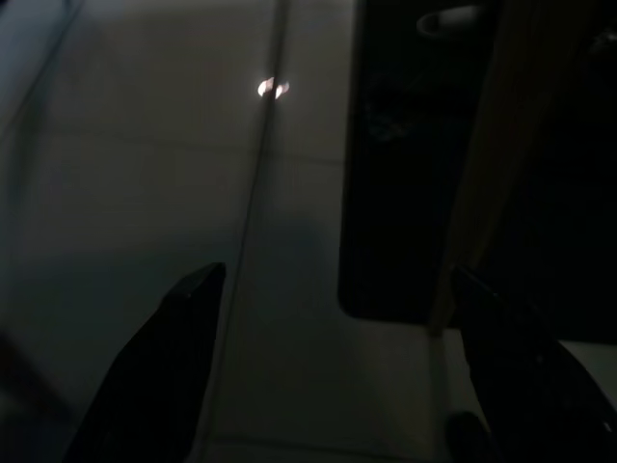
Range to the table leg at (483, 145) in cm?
33.0 cm

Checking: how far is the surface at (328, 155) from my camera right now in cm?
91.3 cm

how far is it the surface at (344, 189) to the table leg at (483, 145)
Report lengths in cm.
55.3 cm

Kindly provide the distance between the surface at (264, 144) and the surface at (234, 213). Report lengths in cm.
19.4 cm

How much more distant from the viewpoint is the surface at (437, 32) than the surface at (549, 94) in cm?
75.8 cm

